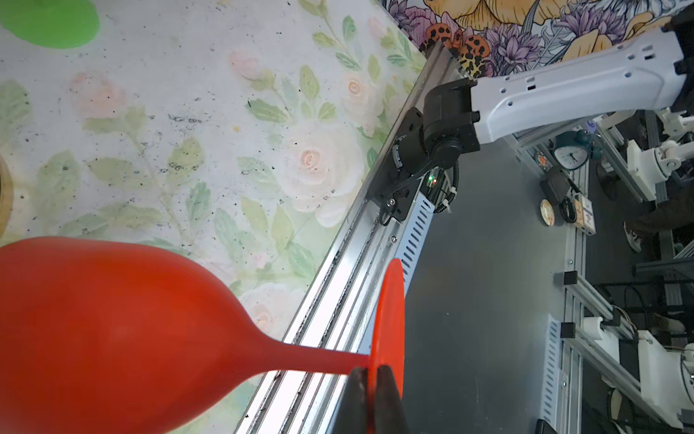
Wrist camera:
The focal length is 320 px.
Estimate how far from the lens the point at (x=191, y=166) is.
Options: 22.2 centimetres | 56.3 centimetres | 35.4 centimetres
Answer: 35.4 centimetres
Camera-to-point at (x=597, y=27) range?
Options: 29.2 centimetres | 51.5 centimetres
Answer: 51.5 centimetres
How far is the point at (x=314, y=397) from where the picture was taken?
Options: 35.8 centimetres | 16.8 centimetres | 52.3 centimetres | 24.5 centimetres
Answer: 35.8 centimetres
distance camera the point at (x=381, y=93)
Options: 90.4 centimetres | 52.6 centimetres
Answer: 52.6 centimetres
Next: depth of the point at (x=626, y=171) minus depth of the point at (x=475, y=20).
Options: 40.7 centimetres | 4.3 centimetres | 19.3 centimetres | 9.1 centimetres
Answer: 40.7 centimetres
